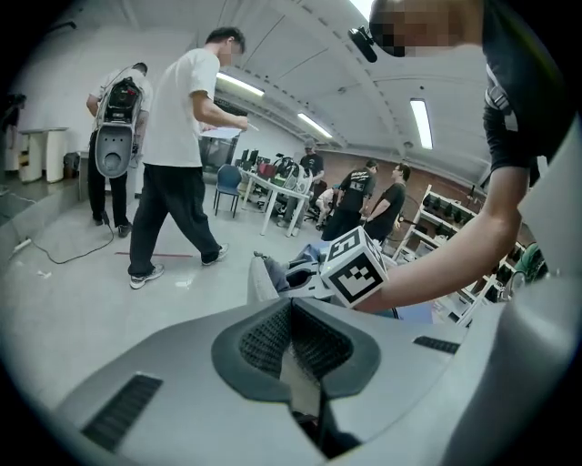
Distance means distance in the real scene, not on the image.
The point at column 219, row 276 to the point at column 224, row 302, how far? Roughly is fine. Don't use digits.
twenty-eight centimetres
Give me the depth of the point at column 278, row 258. Roughly is fine. Don't use digits.
one hundred seventy-two centimetres
Compared with the point at column 267, row 167, is the point at column 204, row 286 farther from the camera?
nope
Tell me the distance between the camera and the point at column 187, row 205. Roughly is fine. Don't use digits.
seventy-three centimetres
